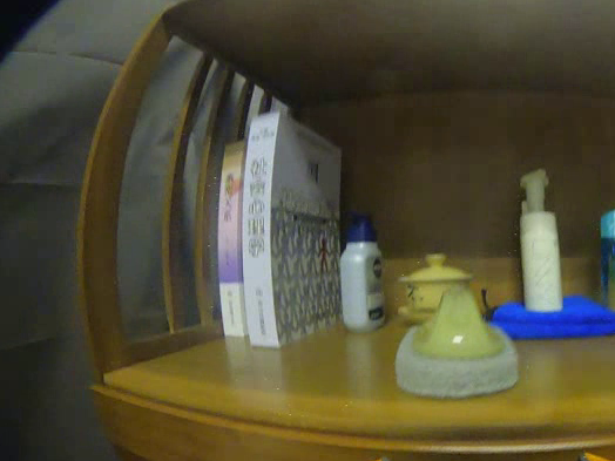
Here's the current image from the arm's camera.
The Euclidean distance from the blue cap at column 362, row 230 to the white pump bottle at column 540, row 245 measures 8 in.
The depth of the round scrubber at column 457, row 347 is 7 in.
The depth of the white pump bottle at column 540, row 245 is 14 in.
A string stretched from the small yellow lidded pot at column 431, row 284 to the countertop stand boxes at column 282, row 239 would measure 6 in.
